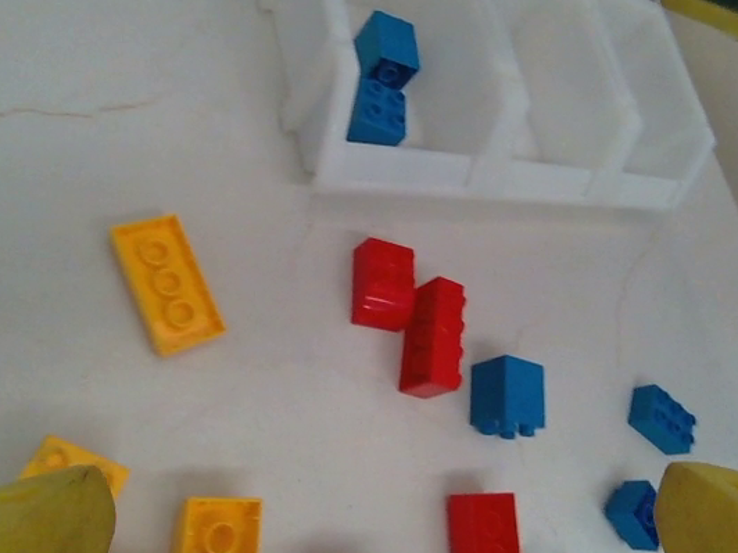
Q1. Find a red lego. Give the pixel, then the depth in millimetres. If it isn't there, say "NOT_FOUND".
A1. (486, 539), 280 mm

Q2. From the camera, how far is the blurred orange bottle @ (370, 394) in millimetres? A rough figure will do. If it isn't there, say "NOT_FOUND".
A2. NOT_FOUND

